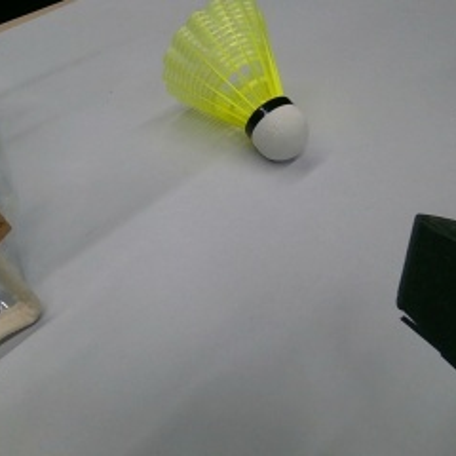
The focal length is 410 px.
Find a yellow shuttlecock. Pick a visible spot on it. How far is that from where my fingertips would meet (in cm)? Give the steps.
Where the fingertips would meet: at (204, 255), depth ≈ 11.4 cm
Yellow shuttlecock: at (221, 71), depth ≈ 20.3 cm
Forward = object depth - fingertip depth = 20.3 - 11.4 = 8.9 cm
Right of the fingertips ≈ 1.6 cm
Down from the fingertips ≈ -8.5 cm
Total distance = √(forward² + right² + down²) = √(8.9² + 1.6² + (-8.5)²) = 12.4 cm
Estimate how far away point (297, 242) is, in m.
0.168
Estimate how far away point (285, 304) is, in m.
0.148
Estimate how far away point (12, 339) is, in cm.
15.1
